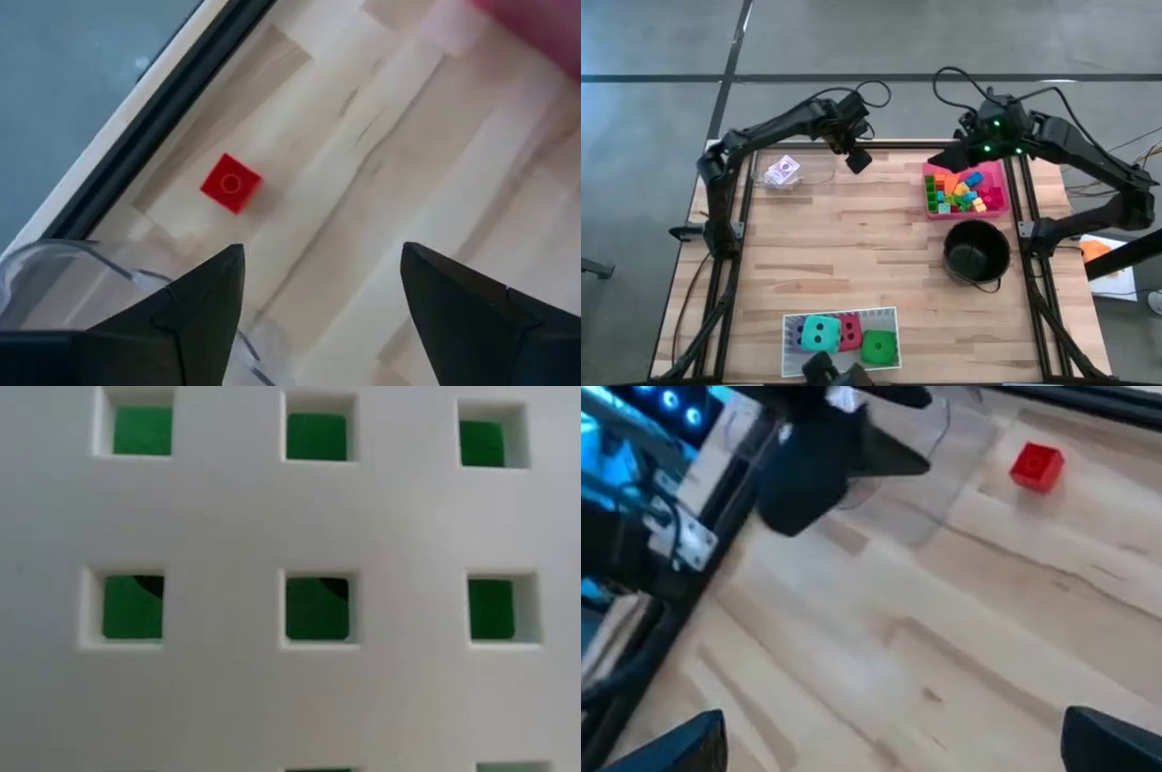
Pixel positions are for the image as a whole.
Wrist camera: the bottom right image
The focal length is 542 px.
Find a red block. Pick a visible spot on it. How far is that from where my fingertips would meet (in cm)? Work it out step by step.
Where the fingertips would meet: pixel (906, 742), depth ≈ 10.9 cm
Red block: pixel (1036, 463), depth ≈ 45.2 cm
Ahead = object depth - fingertip depth = 45.2 - 10.9 = 34.3 cm
Right of the fingertips ≈ 14.3 cm
Down from the fingertips ≈ -17.6 cm
Straight-line distance = sqrt(ahead^2 + right^2 + down^2) = sqrt(34.3^2 + 14.3^2 + (-17.6)^2) = 41.1 cm
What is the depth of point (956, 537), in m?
0.51
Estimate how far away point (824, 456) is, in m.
0.27
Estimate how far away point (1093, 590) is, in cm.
41.9
